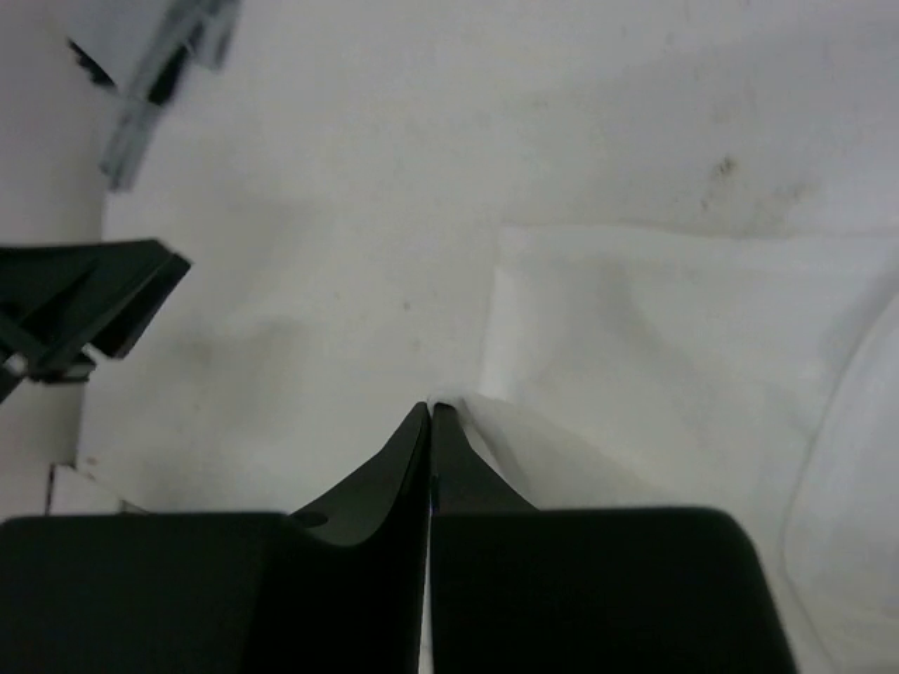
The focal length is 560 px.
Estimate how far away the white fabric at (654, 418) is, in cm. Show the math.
True size ≈ 16.2 cm
Edge pixels: (480, 387), (809, 447)
Size in pixels = √((809 - 480)² + (447 - 387)²) = 334 px
Depth = focal length × true size / size in pixels = 560 × 16.2 / 334 = 27.2 cm
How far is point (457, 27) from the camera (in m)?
0.356
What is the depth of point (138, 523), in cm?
3.4
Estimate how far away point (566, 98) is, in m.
0.303
